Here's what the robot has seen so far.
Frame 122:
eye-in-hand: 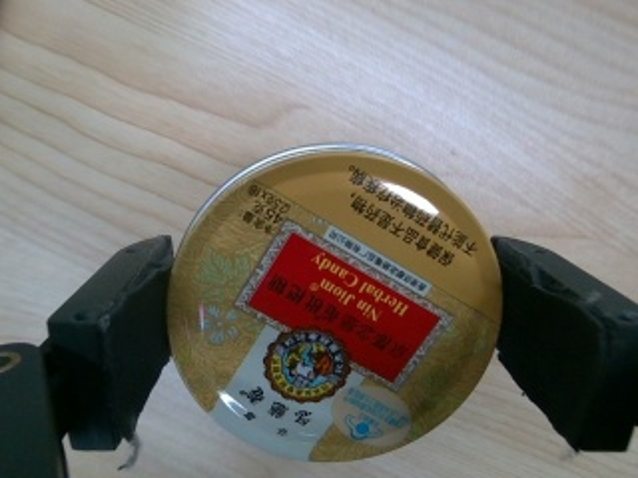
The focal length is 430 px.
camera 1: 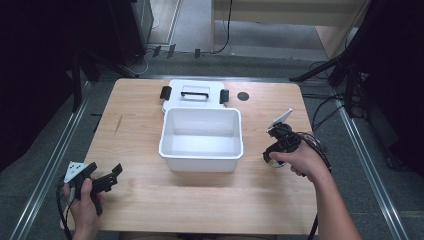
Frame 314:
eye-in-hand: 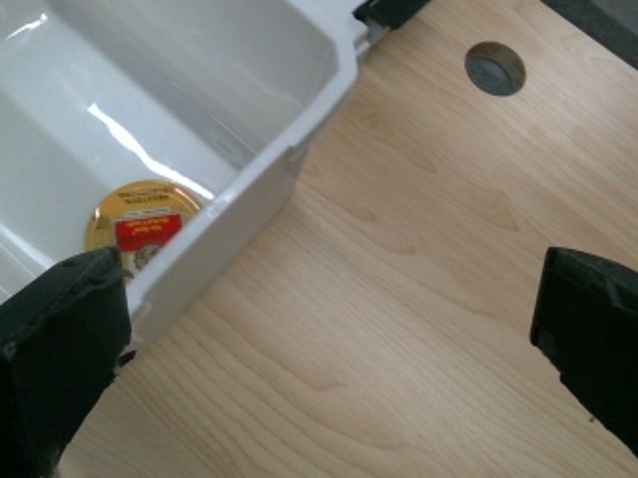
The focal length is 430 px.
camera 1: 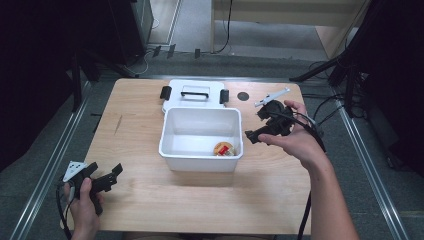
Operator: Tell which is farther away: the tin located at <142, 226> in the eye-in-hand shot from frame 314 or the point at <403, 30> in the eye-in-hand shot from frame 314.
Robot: It's the point at <403, 30> in the eye-in-hand shot from frame 314.
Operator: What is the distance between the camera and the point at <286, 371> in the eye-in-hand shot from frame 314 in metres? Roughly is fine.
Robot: Roughly 0.25 m from the viewpoint.
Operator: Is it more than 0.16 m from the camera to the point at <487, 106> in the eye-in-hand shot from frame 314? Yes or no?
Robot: Yes.
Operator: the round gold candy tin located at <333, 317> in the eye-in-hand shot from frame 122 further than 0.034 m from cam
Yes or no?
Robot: Yes.
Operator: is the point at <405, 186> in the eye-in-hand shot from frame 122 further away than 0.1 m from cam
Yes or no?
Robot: No.
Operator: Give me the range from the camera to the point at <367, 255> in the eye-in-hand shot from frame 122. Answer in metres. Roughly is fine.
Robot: 0.07 m from the camera.
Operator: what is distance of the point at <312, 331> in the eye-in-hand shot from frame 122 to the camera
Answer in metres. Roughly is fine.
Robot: 0.08 m.
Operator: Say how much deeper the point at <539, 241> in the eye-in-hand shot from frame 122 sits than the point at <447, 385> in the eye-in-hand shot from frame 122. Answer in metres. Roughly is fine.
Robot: 0.07 m, approximately.
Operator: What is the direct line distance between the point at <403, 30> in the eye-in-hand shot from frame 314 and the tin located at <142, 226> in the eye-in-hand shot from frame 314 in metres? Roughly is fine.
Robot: Around 0.24 m, point to point.
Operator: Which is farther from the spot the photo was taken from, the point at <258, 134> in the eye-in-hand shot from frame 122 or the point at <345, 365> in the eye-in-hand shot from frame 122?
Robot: Probably the point at <258, 134> in the eye-in-hand shot from frame 122.
